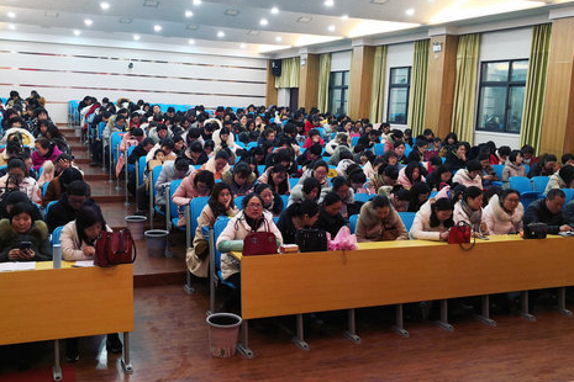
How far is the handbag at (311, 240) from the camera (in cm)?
461.0
